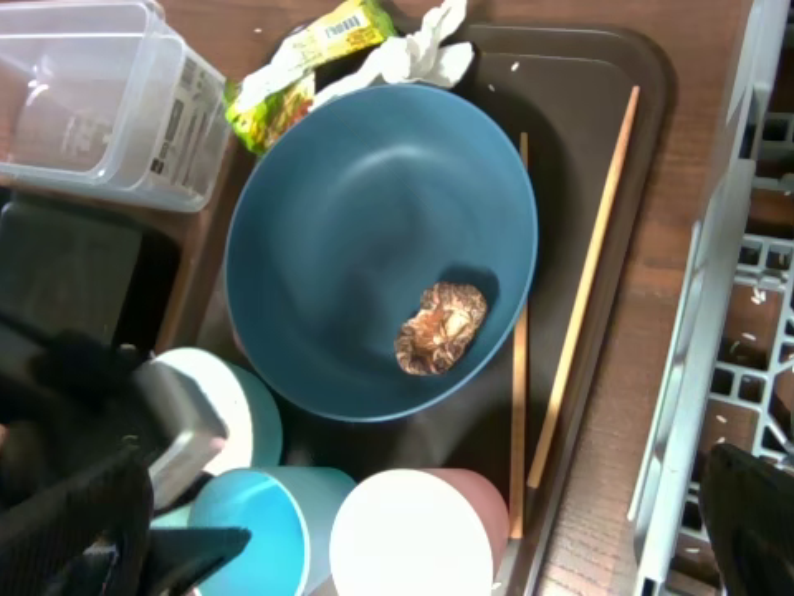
Q: Looking at a see-through print of this image from the printed side, is the tissue at pixel (425, 52) to the left or right of the wrapper at pixel (293, 68)?
A: right
Q: Suppose the frame were flipped horizontally; would the label at pixel (171, 139) then be leftward of the wrapper at pixel (293, 68)?
A: no
Q: Suppose the label at pixel (171, 139) gets towed away from the tissue at pixel (425, 52). Which side of the label at pixel (171, 139) is at the front, left or right?
A: left
